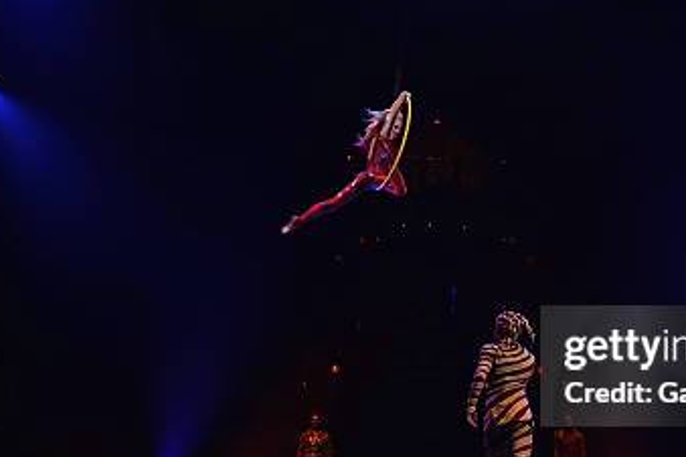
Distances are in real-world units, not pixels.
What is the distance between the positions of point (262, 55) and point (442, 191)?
9.07 feet

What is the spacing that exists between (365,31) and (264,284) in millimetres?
3366

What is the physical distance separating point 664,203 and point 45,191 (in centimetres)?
775

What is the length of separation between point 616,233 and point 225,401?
521 cm

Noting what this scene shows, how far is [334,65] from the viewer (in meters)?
13.6

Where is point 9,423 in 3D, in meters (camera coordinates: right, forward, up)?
(-3.94, 13.30, -2.31)

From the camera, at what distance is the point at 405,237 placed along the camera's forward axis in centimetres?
1352

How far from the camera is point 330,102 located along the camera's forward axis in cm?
1362

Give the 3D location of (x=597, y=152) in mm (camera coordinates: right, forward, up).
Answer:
(3150, 13325, 939)

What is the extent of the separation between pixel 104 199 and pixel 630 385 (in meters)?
6.81

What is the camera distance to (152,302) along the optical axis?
13576 mm

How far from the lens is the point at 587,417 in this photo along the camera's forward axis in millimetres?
12642

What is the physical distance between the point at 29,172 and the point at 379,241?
4502 millimetres

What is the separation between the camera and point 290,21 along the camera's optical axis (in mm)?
13404

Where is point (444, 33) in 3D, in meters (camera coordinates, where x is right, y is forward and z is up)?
(1.25, 13.50, 2.42)

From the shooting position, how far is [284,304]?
44.4ft

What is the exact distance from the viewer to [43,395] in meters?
13.4

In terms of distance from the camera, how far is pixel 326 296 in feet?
44.4
